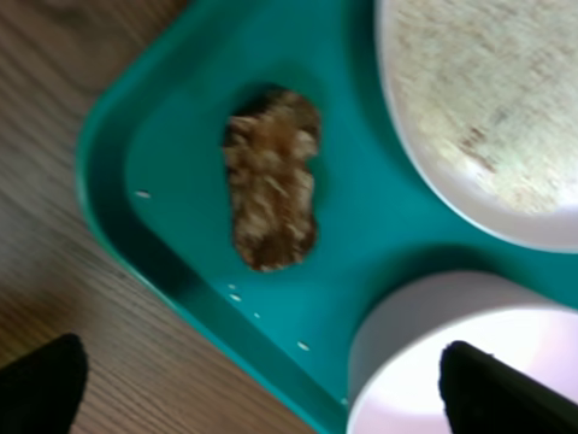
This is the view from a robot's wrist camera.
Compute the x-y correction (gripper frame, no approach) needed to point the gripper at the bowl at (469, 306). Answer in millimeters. Right by 78mm, then down by 23mm.
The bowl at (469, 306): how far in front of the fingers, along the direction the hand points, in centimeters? ~4.7cm.
